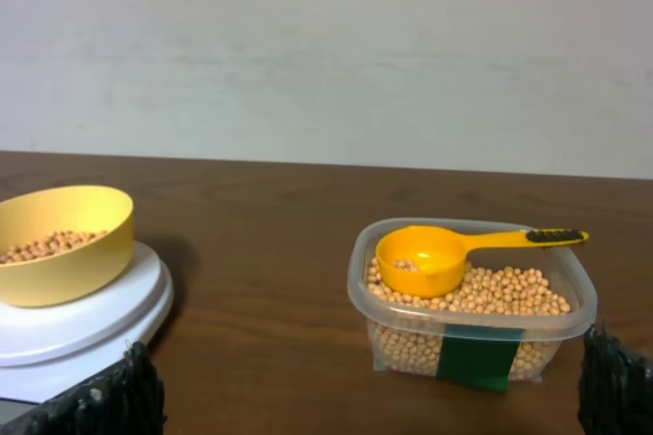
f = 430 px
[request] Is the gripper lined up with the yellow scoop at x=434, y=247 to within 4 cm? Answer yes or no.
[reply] no
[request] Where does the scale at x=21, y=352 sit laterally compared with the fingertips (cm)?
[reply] 21.4 cm to the left
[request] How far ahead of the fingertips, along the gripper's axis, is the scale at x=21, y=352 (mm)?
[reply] 136 mm
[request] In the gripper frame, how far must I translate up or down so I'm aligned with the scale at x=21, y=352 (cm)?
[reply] 10.7 cm down
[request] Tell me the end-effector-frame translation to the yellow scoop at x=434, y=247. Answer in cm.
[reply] 5.6 cm to the right, then 7.3 cm down, then 21.9 cm forward
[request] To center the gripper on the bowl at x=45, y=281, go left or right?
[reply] left
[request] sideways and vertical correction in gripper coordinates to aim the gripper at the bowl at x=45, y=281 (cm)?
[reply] 20.7 cm to the left, then 7.2 cm down
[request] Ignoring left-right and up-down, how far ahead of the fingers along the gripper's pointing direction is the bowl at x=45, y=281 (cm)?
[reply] 16.4 cm
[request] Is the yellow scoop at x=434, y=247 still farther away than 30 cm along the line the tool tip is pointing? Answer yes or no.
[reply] no
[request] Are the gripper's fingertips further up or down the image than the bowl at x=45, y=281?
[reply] down
